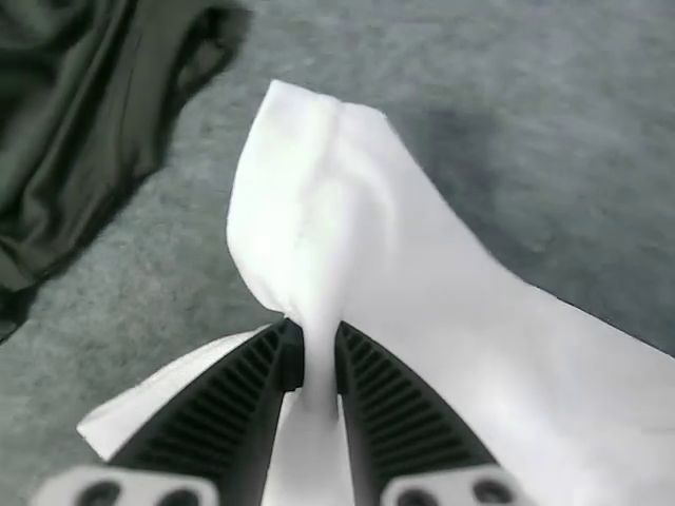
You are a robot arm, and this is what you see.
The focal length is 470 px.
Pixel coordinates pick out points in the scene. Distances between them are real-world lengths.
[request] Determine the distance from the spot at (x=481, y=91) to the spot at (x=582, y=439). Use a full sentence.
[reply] In the real scene, the spot at (x=481, y=91) and the spot at (x=582, y=439) are separated by 150 mm, point to point.
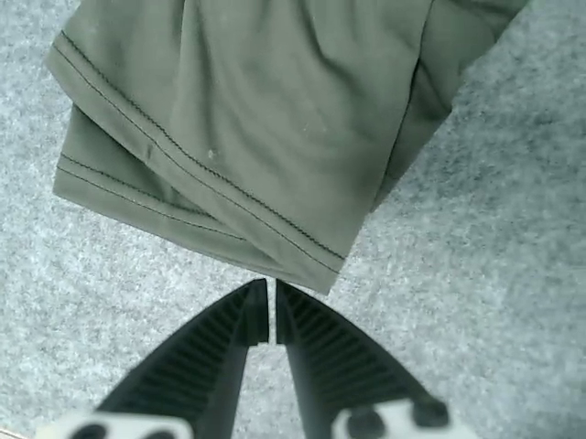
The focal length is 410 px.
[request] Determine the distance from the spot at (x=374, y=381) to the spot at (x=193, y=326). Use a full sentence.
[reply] In the real scene, the spot at (x=374, y=381) and the spot at (x=193, y=326) are separated by 50 mm, point to point.
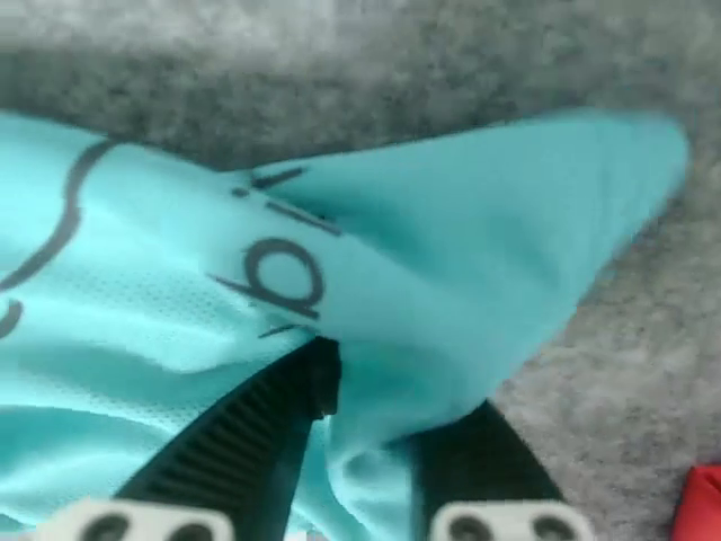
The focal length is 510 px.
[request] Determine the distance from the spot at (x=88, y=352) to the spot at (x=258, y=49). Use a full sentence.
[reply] In the real scene, the spot at (x=88, y=352) and the spot at (x=258, y=49) are separated by 83 mm, point to point.
